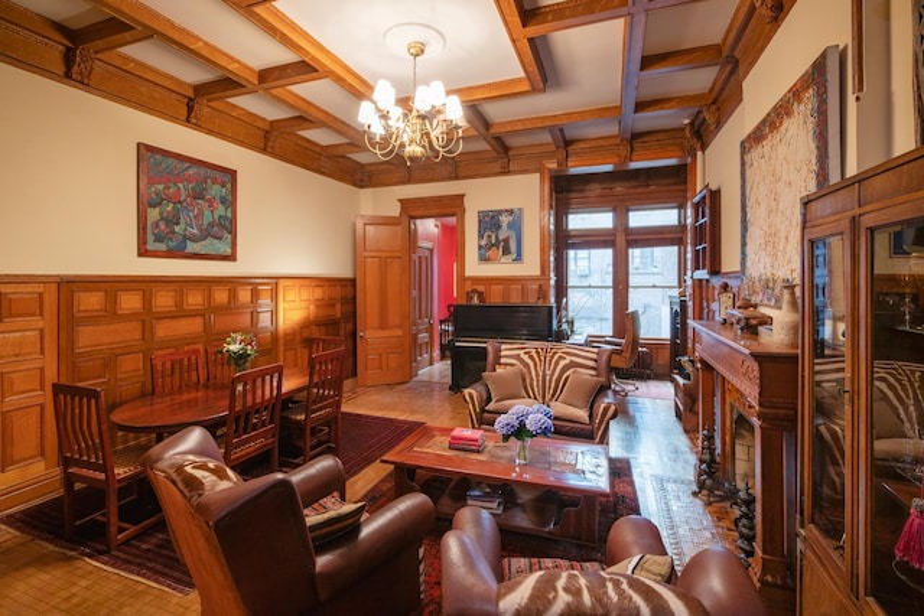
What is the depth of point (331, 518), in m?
1.485
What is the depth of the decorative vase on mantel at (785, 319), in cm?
192.5
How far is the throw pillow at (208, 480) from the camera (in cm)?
136.0
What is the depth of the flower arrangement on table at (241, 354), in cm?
351.2
